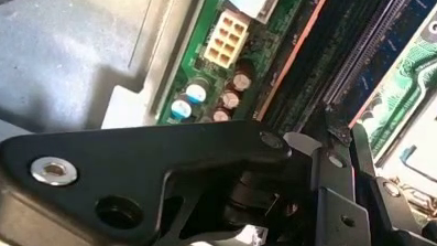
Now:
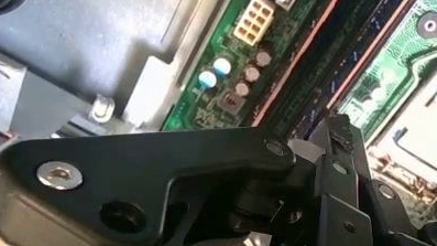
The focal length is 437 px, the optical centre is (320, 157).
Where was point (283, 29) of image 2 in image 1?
[263, 44]
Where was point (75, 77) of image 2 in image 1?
[38, 112]
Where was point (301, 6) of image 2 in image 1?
[280, 16]
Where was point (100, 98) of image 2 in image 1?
hidden
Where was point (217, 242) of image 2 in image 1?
on the gripper
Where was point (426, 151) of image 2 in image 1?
out of view
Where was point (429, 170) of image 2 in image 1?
out of view
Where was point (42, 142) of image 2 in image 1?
on the gripper
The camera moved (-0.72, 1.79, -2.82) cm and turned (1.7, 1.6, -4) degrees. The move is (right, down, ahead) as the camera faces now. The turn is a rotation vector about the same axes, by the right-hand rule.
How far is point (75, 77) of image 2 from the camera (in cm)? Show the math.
In image 1: (38, 112)
Lens distortion: small
Without the rotation = (38, 112) rotated by (-1.7, -1.6, 4) degrees = (25, 104)
Parallax in x = 25 - 75 = -50 px
Pixels from centre = 25 - 320 = -295 px
Depth = (focal length * move right - pixels from centre * move ahead) / parallax = (437 * (-0.72) - (-295) * (-2.82)) / (-50) = (-314.64 - 831.9) / (-50) = -1146.54 / (-50) = 22.9 cm
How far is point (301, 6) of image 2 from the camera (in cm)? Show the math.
In image 1: (280, 16)
Lens distortion: small
Without the rotation = (280, 16) rotated by (-1.7, -1.6, 4) degrees = (278, 27)
Parallax in x = 278 - 301 = -23 px
Pixels from centre = 278 - 320 = -42 px
Depth = (focal length * move right - pixels from centre * move ahead) / parallax = (437 * (-0.72) - (-42) * (-2.82)) / (-23) = (-314.64 - 118.44) / (-23) = -433.08 / (-23) = 18.8 cm
